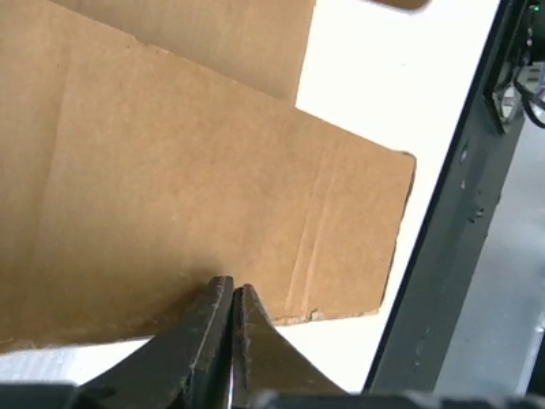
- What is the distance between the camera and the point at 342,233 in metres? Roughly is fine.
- 0.21 m
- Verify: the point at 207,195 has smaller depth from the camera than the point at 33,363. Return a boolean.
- True
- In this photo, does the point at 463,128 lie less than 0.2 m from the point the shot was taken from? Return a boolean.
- False
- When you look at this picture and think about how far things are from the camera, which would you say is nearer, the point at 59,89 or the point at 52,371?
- The point at 59,89
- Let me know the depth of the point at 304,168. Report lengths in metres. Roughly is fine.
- 0.18 m
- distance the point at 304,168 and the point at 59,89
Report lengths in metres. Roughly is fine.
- 0.09 m
